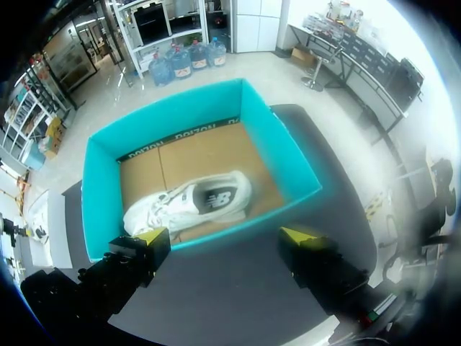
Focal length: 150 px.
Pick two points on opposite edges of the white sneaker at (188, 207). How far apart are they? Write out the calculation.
True span ≈ 7.4 cm
Endpoints: (183, 184), (192, 226)
Span in pixels = √((192 - 183)² + (226 - 184)²) = 43 px
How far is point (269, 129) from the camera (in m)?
0.289
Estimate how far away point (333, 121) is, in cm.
145.8
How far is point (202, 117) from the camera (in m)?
0.367
